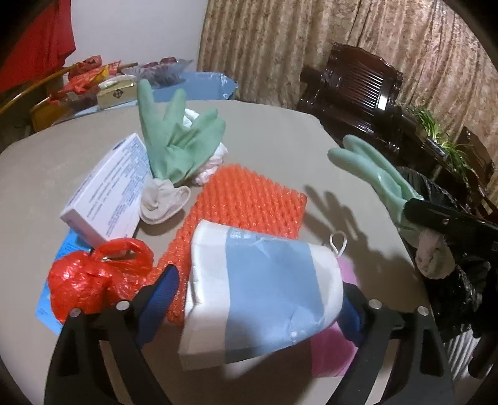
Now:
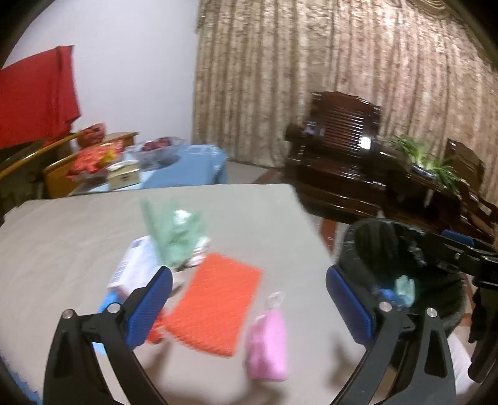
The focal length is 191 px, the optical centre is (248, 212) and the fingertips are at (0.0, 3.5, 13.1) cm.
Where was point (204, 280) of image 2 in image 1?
[222, 199]
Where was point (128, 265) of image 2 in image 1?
[97, 177]
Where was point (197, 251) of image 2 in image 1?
[210, 161]
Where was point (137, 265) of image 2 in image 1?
[111, 176]
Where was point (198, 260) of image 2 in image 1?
[209, 175]
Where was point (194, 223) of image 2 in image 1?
[210, 121]
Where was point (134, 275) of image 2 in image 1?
[104, 190]
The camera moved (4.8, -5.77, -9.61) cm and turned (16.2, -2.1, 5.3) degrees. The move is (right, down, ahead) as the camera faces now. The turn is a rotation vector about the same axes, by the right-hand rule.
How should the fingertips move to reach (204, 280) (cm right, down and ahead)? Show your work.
Same point in image 1: (222, 199)
Lens distortion: too large to triangulate
Estimated depth ~ 25.3 cm
Right of the camera ~ -6.2 cm
Down from the camera ~ 9.6 cm
Offset = (right, down, depth) - fingertips = (-6.2, 9.6, 25.3) - (0.0, 3.5, 13.1) = (-6.2, 6.1, 12.2) cm
If I closed now, would that point be between the fingertips? no
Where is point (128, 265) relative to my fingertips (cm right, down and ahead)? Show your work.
Same point in image 1: (97, 177)
Lens distortion: too large to triangulate
Estimated depth ~ 21.3 cm
Right of the camera ~ -16.2 cm
Down from the camera ~ 7.2 cm
Offset = (right, down, depth) - fingertips = (-16.2, 7.2, 21.3) - (0.0, 3.5, 13.1) = (-16.2, 3.7, 8.2) cm
If I closed now, would that point be between the fingertips? no
